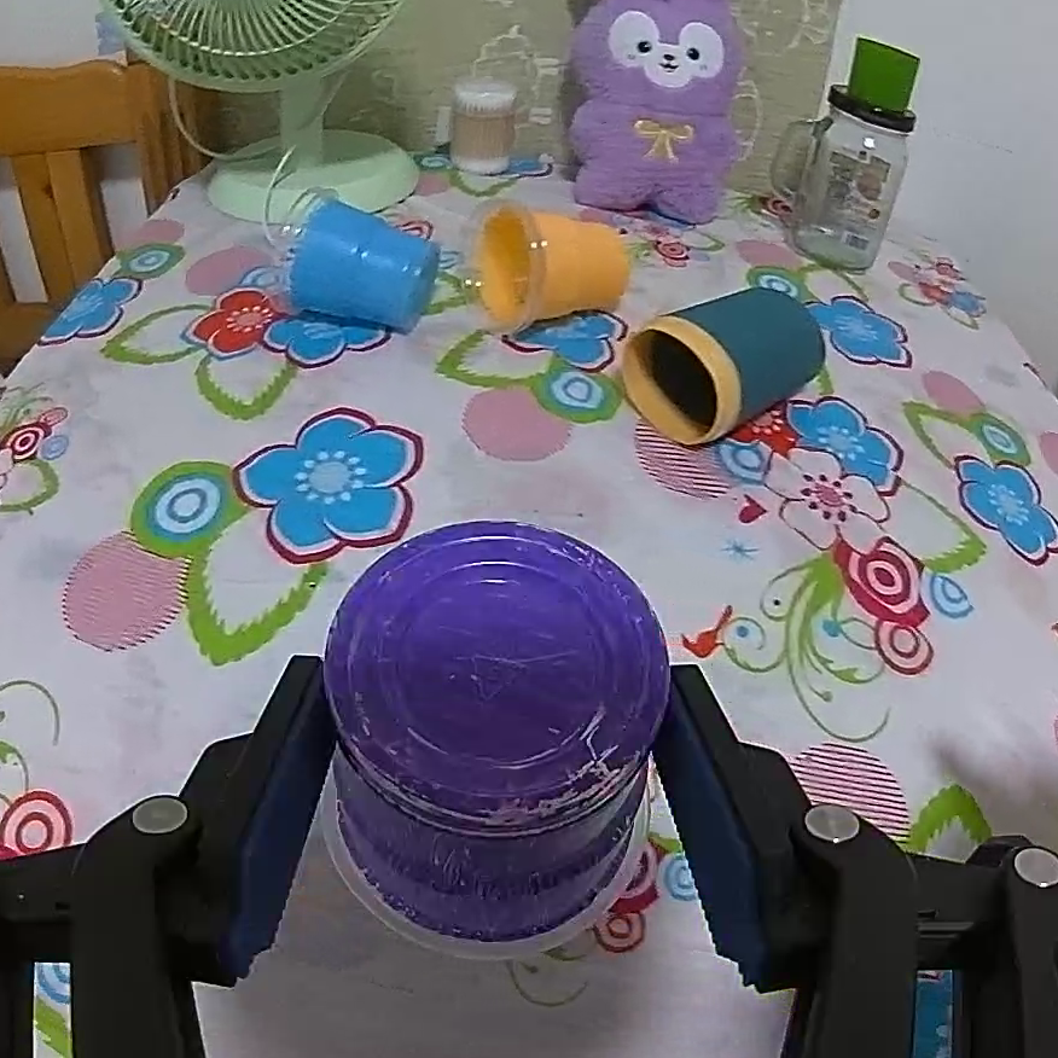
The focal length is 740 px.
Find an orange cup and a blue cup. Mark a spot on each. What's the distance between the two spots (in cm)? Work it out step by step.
Orange cup: pixel (538, 262), depth ≈ 37.7 cm
Blue cup: pixel (356, 268), depth ≈ 38.6 cm
Offset across the image ≈ 9.7 cm
Depth offset = 38.6 - 37.7 = 0.9 cm
Distance = sqrt(offset across the image^2 + depth offset^2) = sqrt(9.7^2 + 0.9^2) = 9.7 cm
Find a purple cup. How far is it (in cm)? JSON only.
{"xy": [496, 666], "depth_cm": 10.7}
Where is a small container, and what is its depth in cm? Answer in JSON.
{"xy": [483, 104], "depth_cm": 56.7}
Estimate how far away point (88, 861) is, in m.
0.067
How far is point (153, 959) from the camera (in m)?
0.055
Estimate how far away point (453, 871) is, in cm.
11.1
